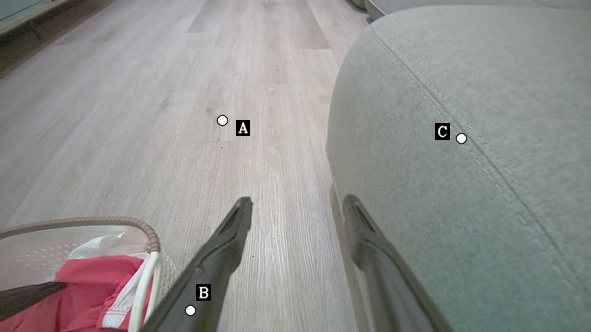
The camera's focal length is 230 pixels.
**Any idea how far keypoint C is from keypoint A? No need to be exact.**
0.68 m

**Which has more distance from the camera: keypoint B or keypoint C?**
Keypoint C

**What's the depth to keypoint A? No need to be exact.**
0.73 m

